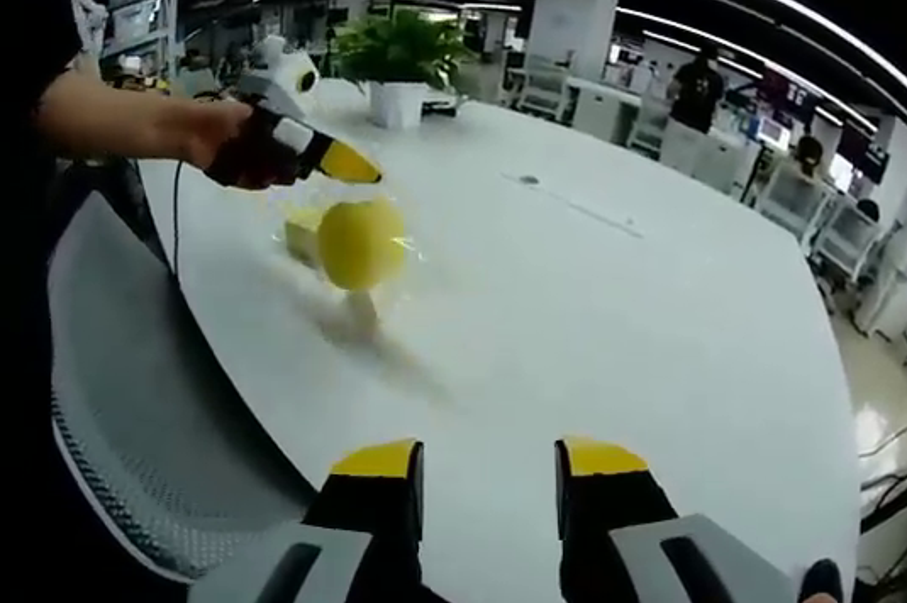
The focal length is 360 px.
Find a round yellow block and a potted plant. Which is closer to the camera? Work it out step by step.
Round yellow block: pixel (361, 253), depth ≈ 27.2 cm
Potted plant: pixel (404, 53), depth ≈ 69.7 cm
Compare the depths: 27.2 < 69.7
Closer to the camera: round yellow block
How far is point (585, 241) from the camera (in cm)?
51.7
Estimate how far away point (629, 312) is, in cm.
40.1
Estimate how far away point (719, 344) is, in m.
0.38
